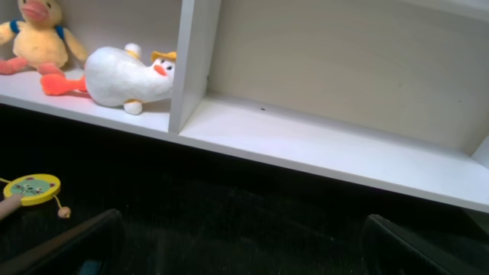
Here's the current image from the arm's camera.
Question: Is the white duck plush positioned on the right or on the left of the wooden handle, as seen in the image?
Answer: right

Question: Take the white duck plush as the reference point: in the frame, is the wooden handle up or down from it?
Answer: down

Question: Would the gripper's fingertips be short of the wooden handle after a 80 millimeters push forward?
Answer: yes

